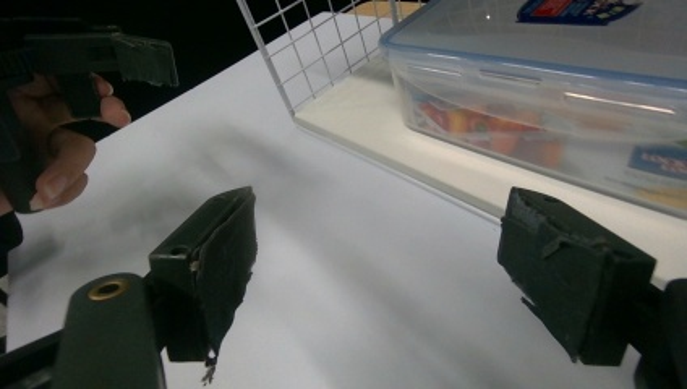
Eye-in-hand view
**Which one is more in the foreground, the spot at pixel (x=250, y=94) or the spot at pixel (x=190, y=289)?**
The spot at pixel (x=190, y=289).

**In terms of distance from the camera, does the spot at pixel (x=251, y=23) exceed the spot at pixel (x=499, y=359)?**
Yes.

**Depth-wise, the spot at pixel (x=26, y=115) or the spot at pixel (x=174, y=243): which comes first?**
The spot at pixel (x=174, y=243).

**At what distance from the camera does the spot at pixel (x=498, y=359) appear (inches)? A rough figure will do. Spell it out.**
Six inches.

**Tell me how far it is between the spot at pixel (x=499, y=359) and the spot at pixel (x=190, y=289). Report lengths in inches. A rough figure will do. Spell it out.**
Six inches.

